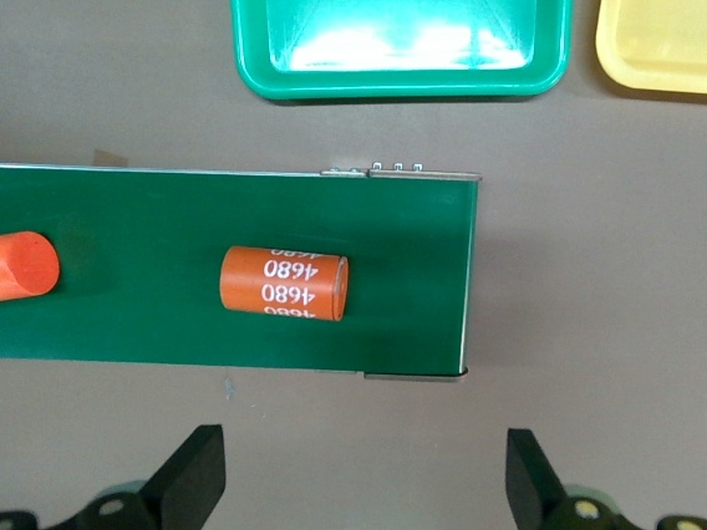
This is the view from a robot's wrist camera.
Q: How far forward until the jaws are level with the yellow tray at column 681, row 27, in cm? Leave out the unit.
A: 23.3
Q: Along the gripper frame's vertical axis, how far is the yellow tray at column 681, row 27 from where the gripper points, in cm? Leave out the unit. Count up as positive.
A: 22.0
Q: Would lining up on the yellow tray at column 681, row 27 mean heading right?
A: Yes.
